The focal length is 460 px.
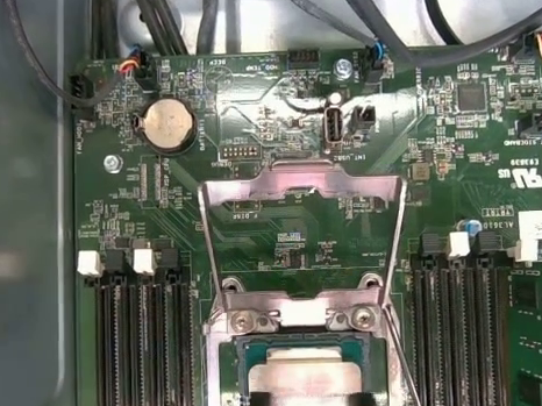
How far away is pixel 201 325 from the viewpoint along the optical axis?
7.02 inches

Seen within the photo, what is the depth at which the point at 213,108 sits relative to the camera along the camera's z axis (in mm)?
191

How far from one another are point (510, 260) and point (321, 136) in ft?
0.282

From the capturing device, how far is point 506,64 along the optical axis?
0.188 meters

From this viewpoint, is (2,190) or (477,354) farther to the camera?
(477,354)

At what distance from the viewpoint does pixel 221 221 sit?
0.185 m

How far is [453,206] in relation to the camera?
0.182 metres

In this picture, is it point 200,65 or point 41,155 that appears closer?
point 41,155

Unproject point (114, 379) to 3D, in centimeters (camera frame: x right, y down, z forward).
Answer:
(-6.1, 6.9, 17.7)

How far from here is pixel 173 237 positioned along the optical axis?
18.5 centimetres

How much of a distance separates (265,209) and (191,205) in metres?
0.030

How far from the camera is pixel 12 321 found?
0.147m

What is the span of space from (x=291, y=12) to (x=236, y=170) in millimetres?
78

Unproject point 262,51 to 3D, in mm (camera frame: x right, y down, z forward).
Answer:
(-4, -66, 207)

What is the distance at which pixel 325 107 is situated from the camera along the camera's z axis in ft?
0.596

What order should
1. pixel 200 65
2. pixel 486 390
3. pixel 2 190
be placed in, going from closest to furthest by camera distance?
pixel 2 190 < pixel 486 390 < pixel 200 65

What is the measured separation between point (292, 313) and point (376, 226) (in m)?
0.048
